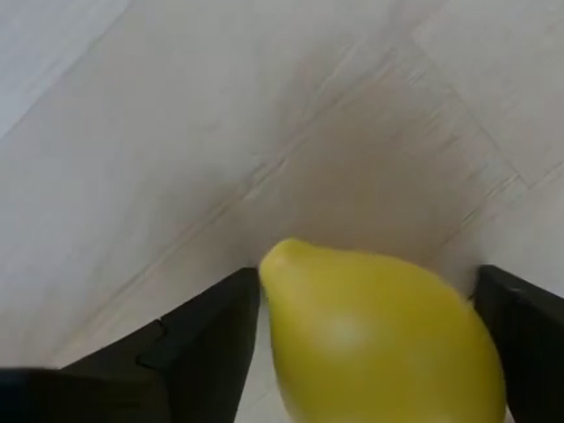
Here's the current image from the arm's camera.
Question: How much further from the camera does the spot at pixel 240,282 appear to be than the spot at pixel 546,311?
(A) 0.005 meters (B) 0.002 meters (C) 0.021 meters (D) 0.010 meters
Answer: C

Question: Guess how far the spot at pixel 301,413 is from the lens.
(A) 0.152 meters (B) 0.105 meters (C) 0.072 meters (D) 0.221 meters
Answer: C

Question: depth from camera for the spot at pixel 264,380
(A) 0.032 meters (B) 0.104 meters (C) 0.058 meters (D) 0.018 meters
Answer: B

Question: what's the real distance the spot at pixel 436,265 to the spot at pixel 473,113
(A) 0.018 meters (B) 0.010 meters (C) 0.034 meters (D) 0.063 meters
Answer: C

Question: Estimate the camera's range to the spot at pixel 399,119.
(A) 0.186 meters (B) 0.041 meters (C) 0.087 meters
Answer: C

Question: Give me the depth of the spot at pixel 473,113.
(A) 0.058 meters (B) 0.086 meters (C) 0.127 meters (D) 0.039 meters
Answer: B

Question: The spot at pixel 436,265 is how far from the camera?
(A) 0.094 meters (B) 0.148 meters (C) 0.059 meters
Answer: A

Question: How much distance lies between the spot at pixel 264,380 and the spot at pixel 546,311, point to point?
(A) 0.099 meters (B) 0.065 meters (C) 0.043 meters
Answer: B

